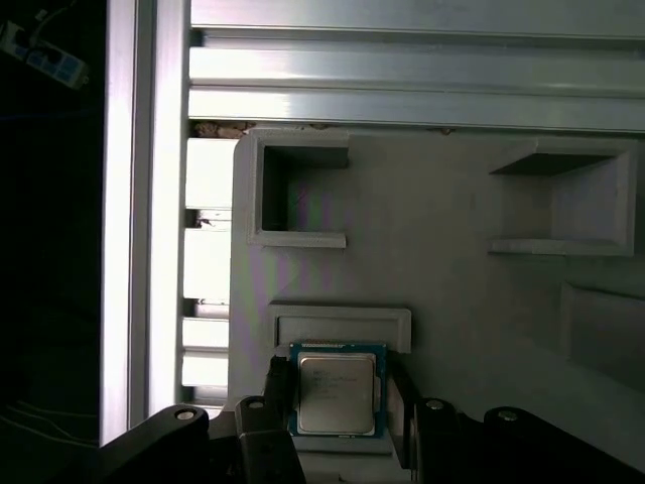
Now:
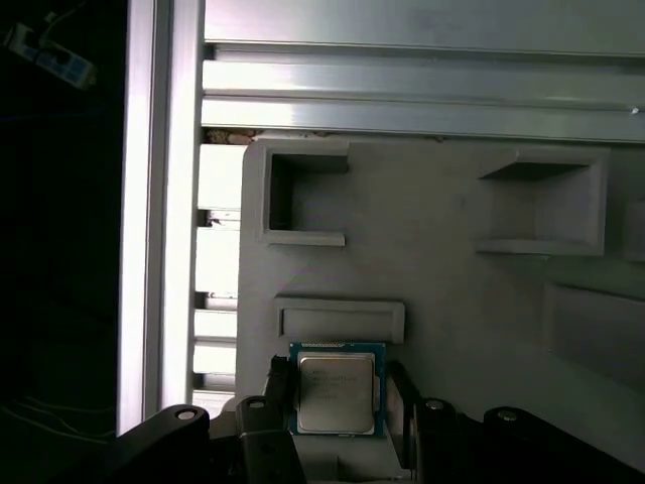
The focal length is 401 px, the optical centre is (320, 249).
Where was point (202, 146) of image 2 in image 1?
[189, 141]
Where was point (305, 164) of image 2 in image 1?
[301, 159]
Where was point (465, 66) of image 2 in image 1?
[473, 51]
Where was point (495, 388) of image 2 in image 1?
[509, 400]
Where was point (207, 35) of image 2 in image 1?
[194, 20]
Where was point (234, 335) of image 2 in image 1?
[226, 345]
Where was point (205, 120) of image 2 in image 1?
[192, 112]
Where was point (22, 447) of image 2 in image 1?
[16, 453]
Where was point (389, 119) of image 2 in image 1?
[392, 110]
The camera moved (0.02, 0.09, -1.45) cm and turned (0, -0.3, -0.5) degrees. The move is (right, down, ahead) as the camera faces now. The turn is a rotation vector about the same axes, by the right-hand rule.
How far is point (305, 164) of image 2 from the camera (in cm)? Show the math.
In image 1: (301, 159)
Lens distortion: small
Without the rotation = (301, 159) rotated by (0, 0.3, 0.5) degrees = (304, 159)
Disparity in y = 159 - 164 = -5 px, too small to triangulate
Estimated depth: about 16.6 cm
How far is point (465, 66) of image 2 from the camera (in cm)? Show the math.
In image 1: (473, 51)
Lens distortion: small
Without the rotation = (473, 51) rotated by (0, 0.3, 0.5) degrees = (477, 52)
Disparity in y = 52 - 66 = -14 px
Pixels from centre = 52 - 249 = -197 px
Depth = (focal length * move down - pixels from centre * move ahead) / disparity = (401 * 0.09 - (-197) * (-1.45)) / (-14) = (36.09 - 285.65) / (-14) = -249.56 / (-14) = 17.8 cm
